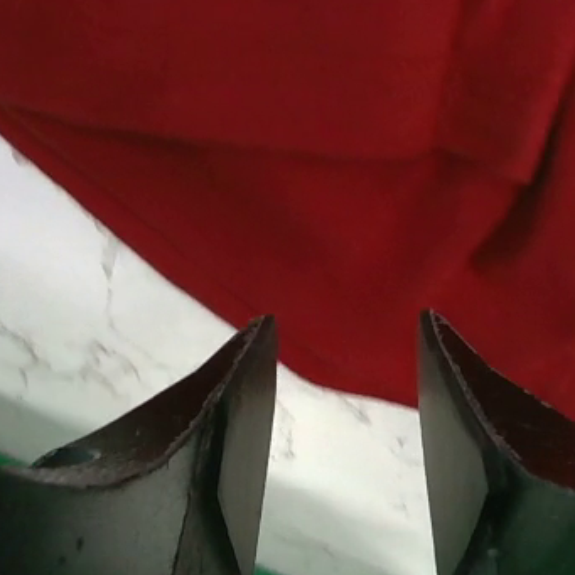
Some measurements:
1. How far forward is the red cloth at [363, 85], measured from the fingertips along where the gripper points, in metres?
about 0.068 metres
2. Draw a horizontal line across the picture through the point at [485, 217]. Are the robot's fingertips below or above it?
below
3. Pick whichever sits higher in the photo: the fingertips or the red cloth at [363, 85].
the red cloth at [363, 85]
